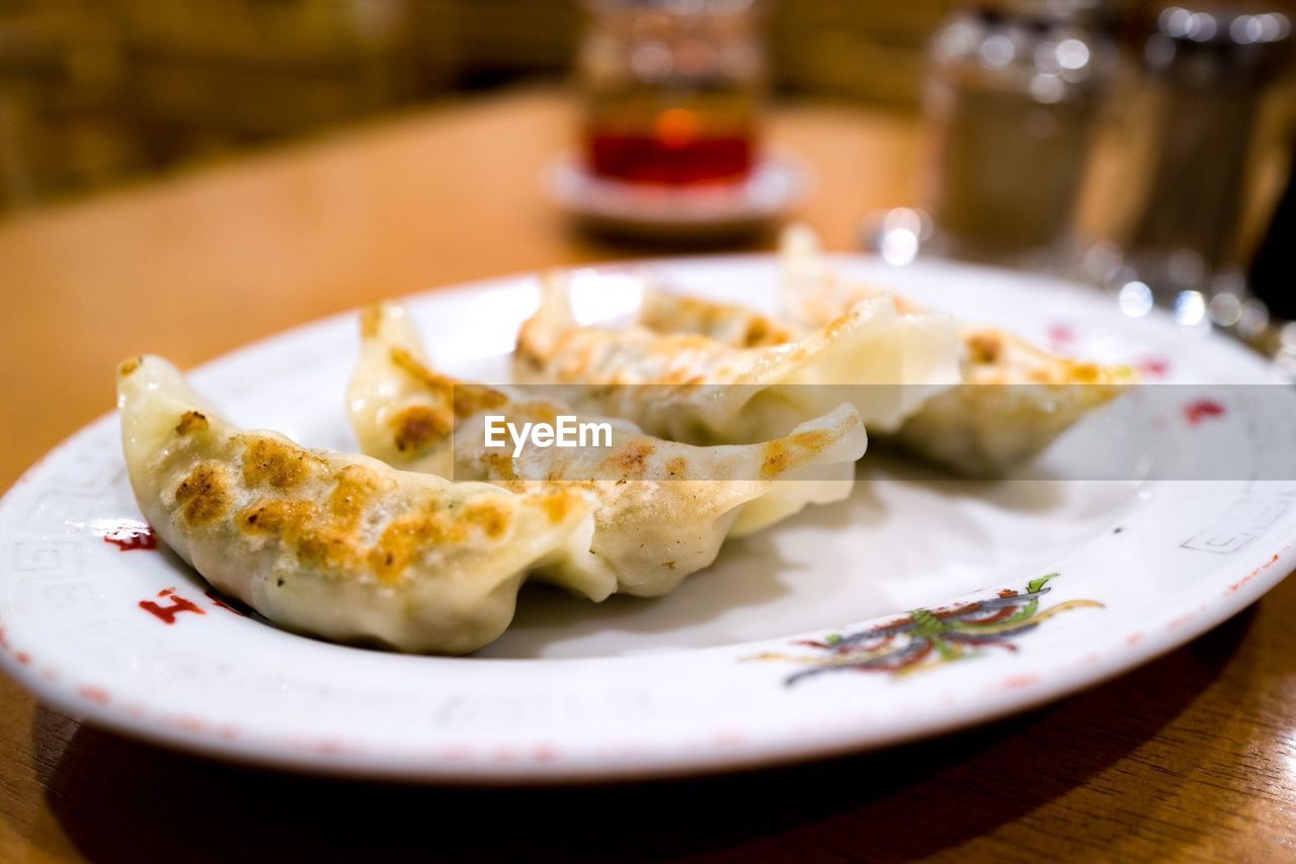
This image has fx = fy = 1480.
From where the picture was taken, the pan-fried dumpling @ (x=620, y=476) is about 25 centimeters away.
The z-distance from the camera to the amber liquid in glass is 50 centimeters.
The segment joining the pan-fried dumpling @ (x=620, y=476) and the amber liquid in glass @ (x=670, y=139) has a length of 28 centimeters.
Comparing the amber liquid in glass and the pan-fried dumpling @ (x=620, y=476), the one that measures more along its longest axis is the pan-fried dumpling.
